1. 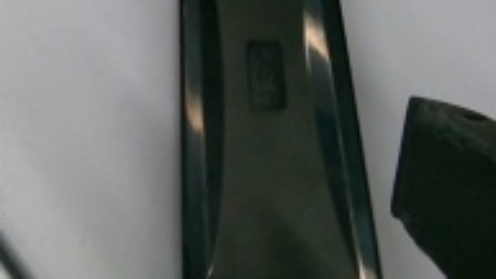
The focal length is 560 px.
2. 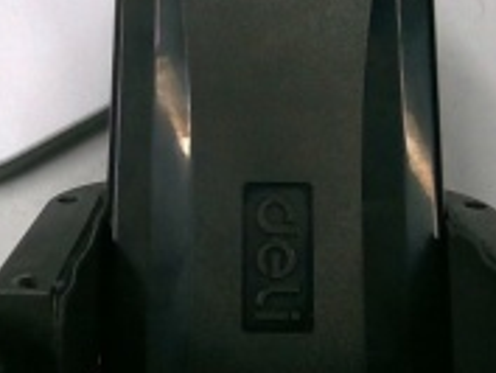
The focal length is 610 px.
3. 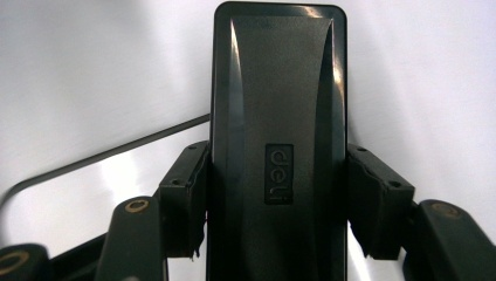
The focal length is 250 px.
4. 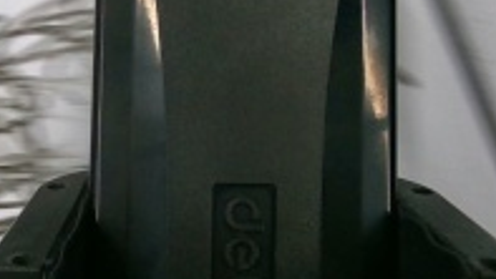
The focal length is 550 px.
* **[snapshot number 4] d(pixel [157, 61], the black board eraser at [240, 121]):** 1.5 centimetres
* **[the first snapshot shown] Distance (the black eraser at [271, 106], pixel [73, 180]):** 6.4 centimetres
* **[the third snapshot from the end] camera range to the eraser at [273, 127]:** 7.9 centimetres
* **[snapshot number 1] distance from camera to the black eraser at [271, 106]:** 15.5 centimetres
